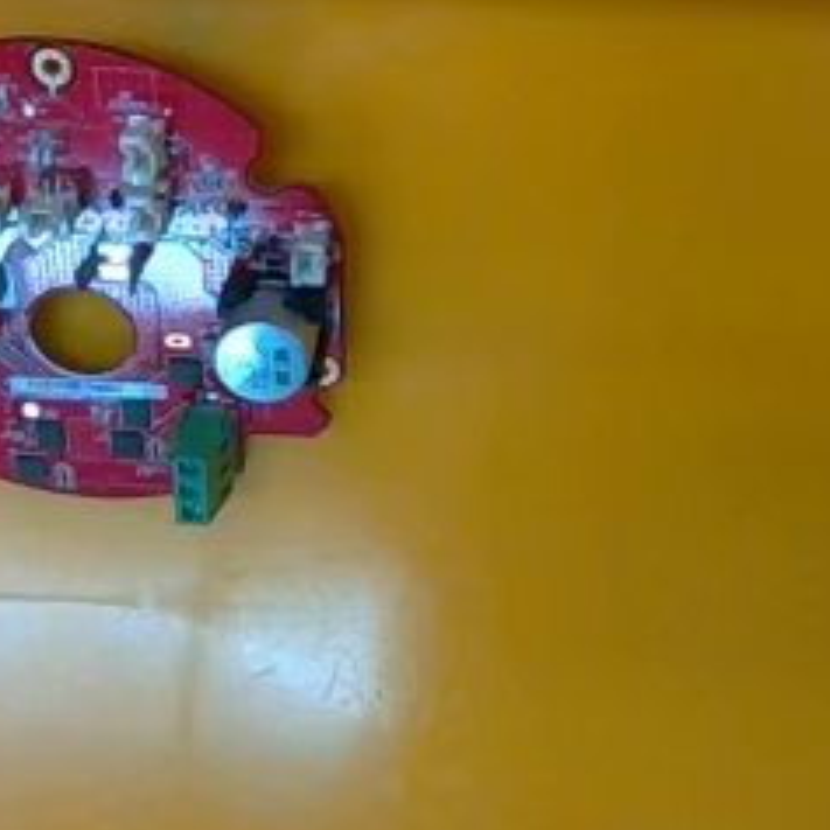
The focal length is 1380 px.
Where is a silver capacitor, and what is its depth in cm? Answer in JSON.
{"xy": [260, 348], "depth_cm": 22.3}
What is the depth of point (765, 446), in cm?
26.1
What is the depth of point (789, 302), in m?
0.25
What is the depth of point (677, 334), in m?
0.25
